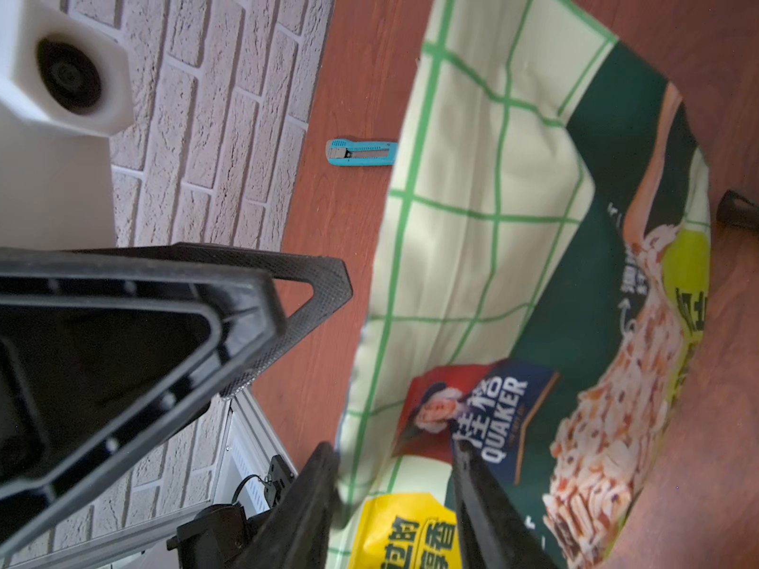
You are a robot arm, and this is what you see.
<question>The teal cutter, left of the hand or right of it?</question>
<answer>left</answer>
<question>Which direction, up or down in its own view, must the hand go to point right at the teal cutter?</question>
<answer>up</answer>
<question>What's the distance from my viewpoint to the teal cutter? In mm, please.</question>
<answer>433 millimeters</answer>
